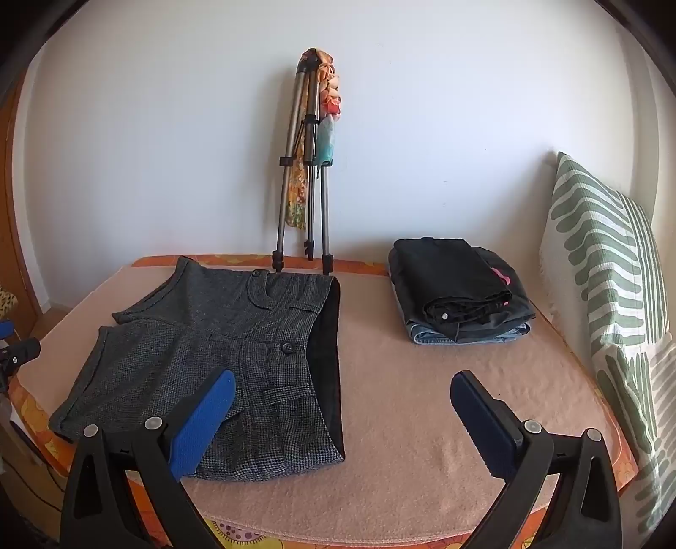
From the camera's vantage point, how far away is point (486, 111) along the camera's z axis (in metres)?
0.457

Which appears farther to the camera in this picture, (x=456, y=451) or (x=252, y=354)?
(x=252, y=354)

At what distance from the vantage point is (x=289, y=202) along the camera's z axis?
0.550 m

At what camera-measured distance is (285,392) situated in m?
0.267

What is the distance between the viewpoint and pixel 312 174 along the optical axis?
0.550 m

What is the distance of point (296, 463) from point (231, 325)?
0.249 meters

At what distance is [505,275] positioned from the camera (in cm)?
43.6

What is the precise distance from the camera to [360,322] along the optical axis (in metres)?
0.445

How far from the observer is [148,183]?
1.901 feet

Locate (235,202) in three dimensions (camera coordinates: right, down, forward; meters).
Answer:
(-0.272, -0.235, 0.614)

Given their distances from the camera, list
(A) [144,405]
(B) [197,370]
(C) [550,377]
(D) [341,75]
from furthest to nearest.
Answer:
1. (D) [341,75]
2. (C) [550,377]
3. (B) [197,370]
4. (A) [144,405]

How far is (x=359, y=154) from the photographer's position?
54.9cm

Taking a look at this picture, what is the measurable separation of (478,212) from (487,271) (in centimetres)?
25.7

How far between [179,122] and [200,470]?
2.506ft

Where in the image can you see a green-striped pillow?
(609, 270)

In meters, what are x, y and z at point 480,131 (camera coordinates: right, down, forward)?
(0.344, -0.399, 0.487)

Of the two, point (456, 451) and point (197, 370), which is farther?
point (197, 370)

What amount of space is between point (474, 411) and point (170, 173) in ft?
2.664
